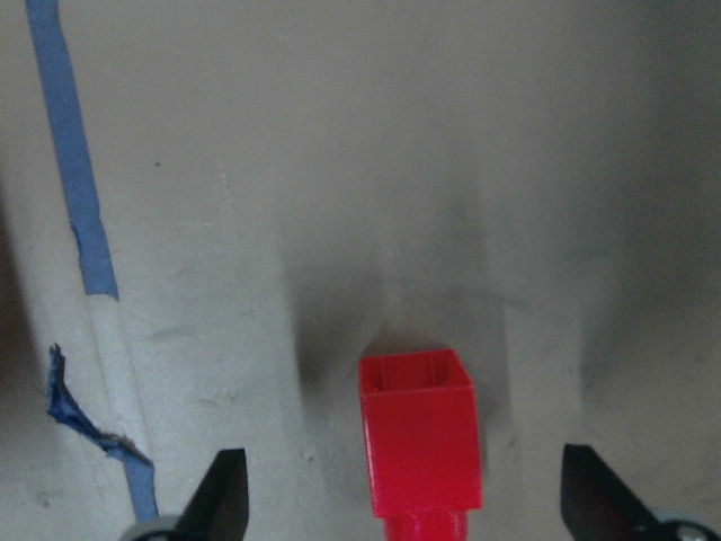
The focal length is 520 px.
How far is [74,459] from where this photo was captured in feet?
0.573

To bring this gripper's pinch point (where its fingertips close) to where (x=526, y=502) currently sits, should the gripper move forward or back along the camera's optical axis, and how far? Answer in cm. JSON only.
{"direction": "forward", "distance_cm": 2.0}

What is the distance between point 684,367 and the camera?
0.566ft

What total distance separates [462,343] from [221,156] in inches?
3.80

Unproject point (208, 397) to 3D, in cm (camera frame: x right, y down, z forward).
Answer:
(-5.2, 4.3, 17.2)

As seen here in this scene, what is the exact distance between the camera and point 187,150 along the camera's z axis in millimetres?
159

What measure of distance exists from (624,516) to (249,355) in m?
0.113

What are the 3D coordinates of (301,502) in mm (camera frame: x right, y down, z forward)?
(-23, 81, 178)

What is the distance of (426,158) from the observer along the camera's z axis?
16.0cm

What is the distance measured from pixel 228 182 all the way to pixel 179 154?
17mm

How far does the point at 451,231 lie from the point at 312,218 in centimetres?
4.4

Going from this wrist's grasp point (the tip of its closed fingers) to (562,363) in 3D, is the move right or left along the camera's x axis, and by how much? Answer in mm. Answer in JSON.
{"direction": "right", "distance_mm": 54}

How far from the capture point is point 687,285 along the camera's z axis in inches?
6.62

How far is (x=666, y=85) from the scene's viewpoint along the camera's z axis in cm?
15.8

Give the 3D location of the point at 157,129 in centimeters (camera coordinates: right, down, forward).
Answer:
(-6.4, -4.2, 15.8)

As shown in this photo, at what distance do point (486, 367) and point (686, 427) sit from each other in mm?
73

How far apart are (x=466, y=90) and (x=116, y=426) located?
0.157 metres

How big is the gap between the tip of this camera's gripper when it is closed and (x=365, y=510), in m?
0.033

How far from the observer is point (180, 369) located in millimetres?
170

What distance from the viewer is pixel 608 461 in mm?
178

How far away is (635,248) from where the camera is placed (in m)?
0.166

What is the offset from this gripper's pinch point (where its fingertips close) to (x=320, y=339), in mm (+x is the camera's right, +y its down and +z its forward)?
(-26, -36, 10)
